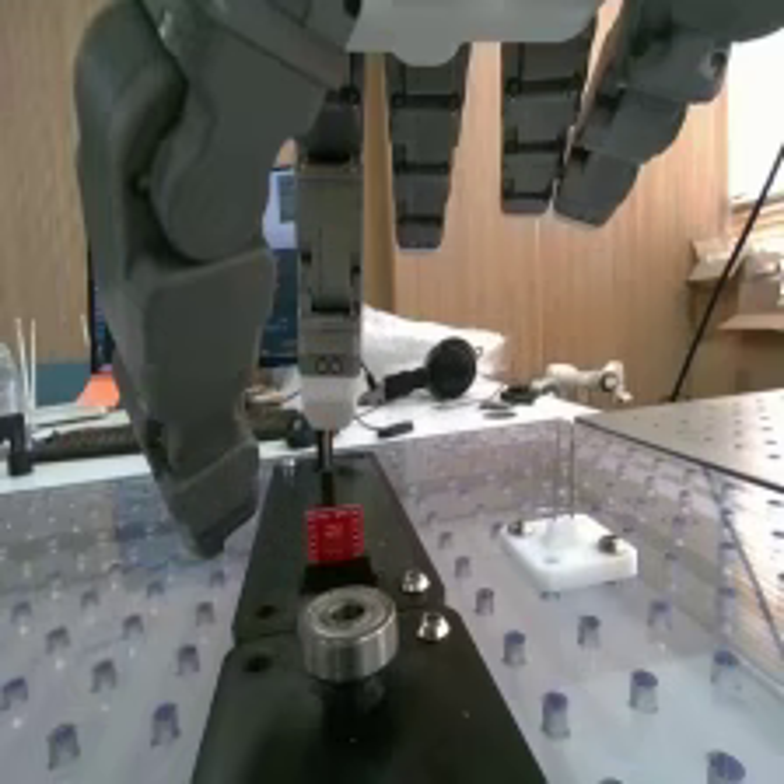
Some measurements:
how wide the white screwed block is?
Around 2.6 centimeters.
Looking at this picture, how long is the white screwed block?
Around 4.3 centimeters.
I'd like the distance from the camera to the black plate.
Around 12.1 centimeters.
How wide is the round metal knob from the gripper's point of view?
Around 2.3 centimeters.
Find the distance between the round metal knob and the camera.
Around 10.9 centimeters.
